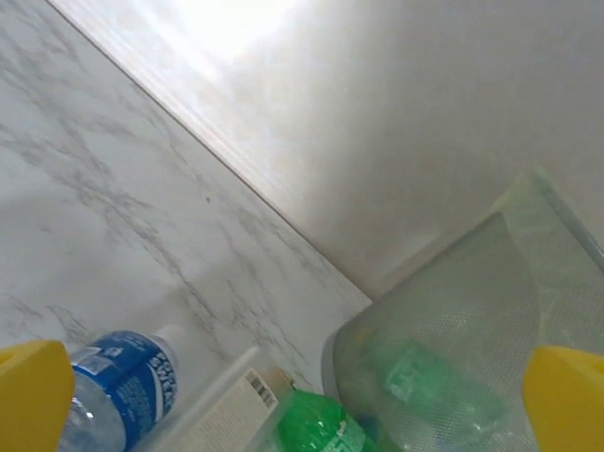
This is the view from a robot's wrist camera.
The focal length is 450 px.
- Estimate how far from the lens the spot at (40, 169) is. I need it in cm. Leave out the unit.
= 36.8
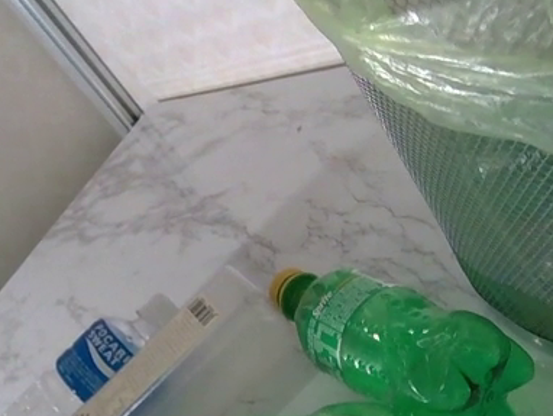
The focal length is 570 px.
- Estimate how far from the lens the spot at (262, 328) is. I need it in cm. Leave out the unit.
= 35.7
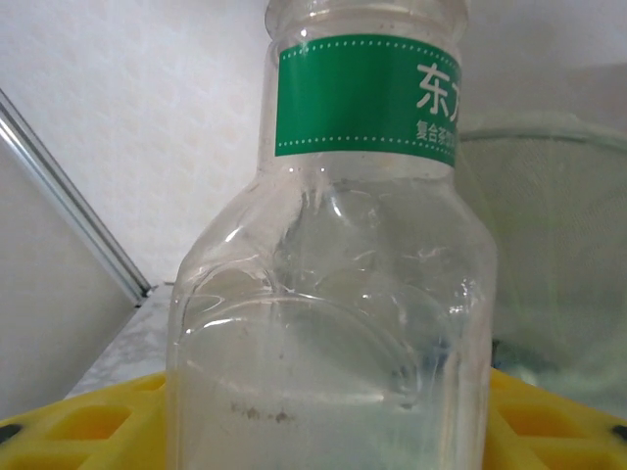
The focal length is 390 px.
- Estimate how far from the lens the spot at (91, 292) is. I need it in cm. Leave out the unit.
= 77.6
